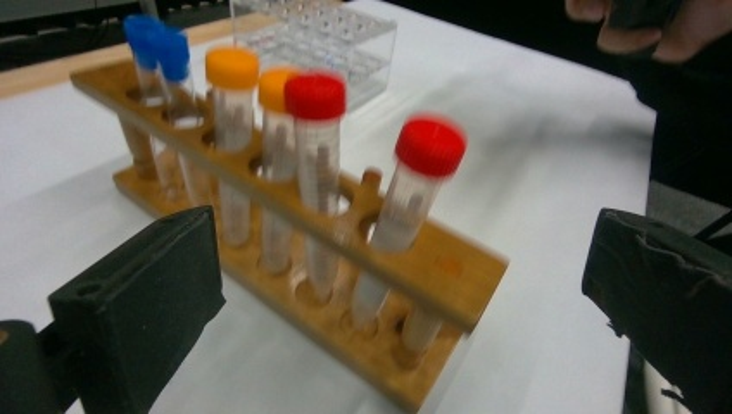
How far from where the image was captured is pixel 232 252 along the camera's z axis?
216 millimetres

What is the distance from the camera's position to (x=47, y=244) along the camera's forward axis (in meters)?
0.22

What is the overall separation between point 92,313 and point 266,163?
0.11 metres

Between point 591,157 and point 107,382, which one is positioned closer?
point 107,382

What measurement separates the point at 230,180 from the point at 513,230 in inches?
8.23

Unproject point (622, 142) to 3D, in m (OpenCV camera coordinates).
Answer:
(0.277, -0.071, 0.403)

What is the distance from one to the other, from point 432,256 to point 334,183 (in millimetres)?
46

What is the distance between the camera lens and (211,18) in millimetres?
2184

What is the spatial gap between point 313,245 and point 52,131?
27.4 cm

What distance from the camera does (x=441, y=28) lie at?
24.09 inches

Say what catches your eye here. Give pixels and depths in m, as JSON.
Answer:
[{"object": "red-capped tube", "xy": [411, 202], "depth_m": 0.124}]

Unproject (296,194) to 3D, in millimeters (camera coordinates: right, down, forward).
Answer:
(-29, -6, 154)

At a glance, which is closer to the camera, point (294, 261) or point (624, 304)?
point (624, 304)

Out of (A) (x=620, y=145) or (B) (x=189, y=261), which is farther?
(A) (x=620, y=145)

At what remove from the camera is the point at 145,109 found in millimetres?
185

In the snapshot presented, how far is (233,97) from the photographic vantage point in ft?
0.50

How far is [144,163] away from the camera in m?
0.24

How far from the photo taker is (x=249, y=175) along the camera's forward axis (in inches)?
6.25
